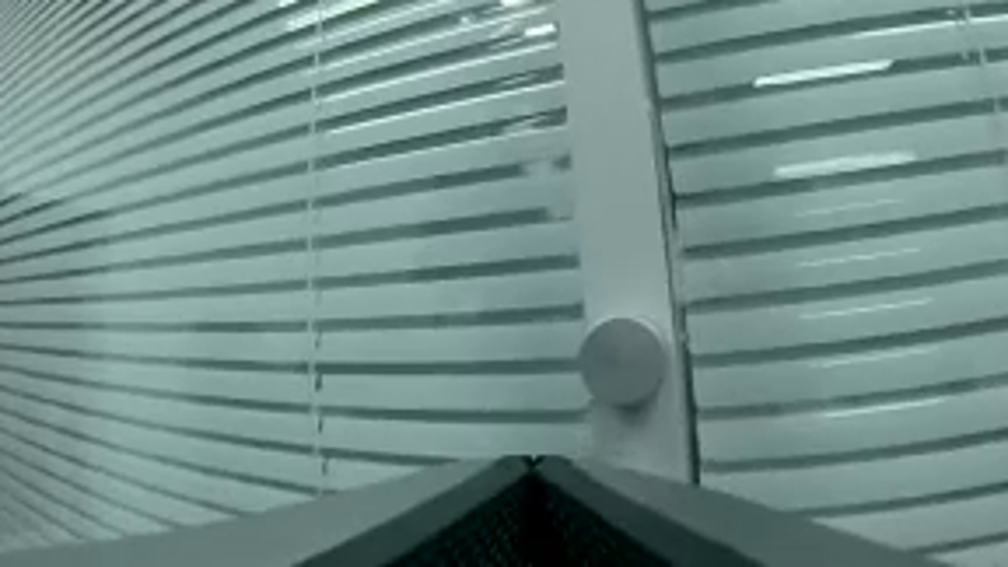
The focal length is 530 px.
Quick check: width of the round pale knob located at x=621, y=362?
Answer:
My estimate is 3.0 cm.
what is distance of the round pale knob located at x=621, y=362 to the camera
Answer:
It's 17.6 cm away.
